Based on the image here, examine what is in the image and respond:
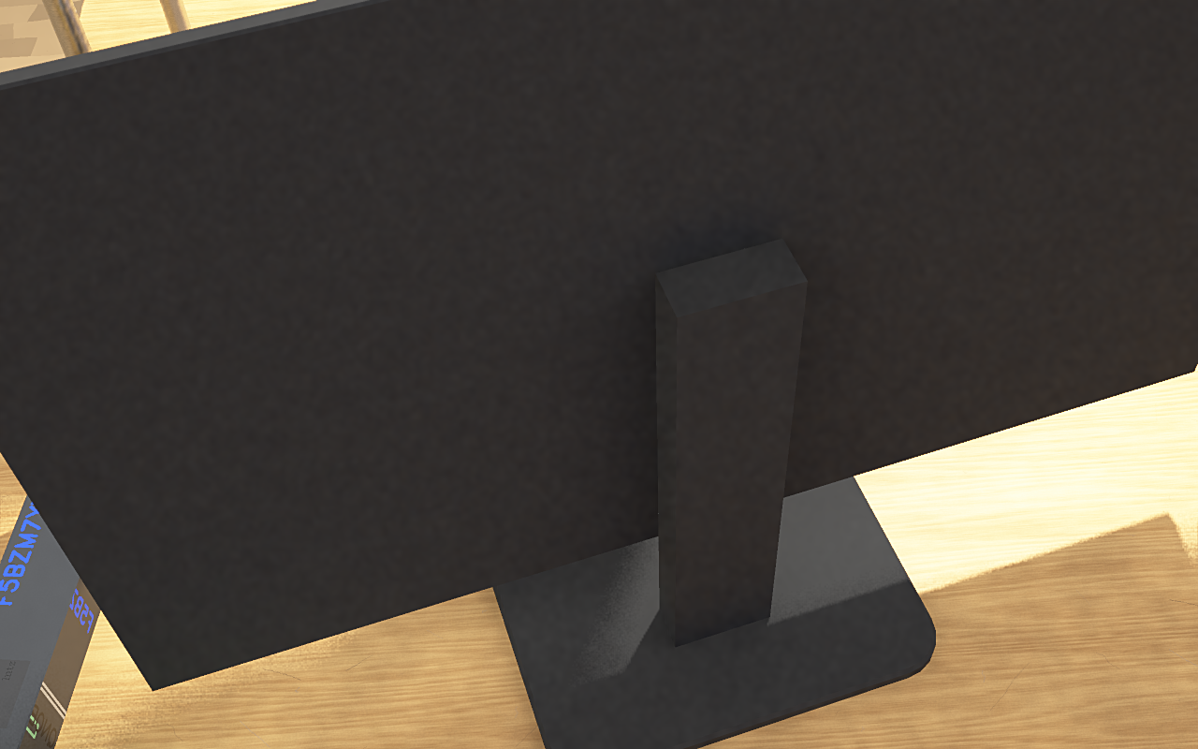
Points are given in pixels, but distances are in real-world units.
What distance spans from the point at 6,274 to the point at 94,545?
0.16 meters

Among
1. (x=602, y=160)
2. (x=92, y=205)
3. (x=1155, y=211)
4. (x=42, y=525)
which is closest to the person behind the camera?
(x=92, y=205)

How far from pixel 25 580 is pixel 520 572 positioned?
0.28m

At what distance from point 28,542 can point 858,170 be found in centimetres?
50.7

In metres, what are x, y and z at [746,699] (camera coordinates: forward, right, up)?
(0.736, 0.077, -0.170)

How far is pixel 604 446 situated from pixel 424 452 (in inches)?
3.41

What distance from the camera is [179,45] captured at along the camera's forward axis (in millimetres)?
418

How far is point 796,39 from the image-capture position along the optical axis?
1.622ft

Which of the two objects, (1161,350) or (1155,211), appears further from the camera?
(1161,350)

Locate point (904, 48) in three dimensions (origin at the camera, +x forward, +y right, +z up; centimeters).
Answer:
(51.4, 11.2, 11.9)

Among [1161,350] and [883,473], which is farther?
[883,473]

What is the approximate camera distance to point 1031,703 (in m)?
0.74

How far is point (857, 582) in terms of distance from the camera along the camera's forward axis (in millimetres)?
777

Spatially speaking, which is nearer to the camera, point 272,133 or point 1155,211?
point 272,133

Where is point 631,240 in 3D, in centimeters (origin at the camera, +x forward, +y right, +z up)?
(54.4, 1.3, 5.2)

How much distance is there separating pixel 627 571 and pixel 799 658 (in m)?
0.11

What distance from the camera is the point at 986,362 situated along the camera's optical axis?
2.275ft

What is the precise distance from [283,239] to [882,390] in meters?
0.32

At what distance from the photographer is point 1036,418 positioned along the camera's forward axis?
2.463 feet

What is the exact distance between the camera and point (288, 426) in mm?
561

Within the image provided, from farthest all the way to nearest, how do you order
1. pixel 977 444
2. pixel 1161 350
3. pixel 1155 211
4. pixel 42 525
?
pixel 977 444, pixel 42 525, pixel 1161 350, pixel 1155 211

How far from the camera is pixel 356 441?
58.2 cm

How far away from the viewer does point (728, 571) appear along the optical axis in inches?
28.04
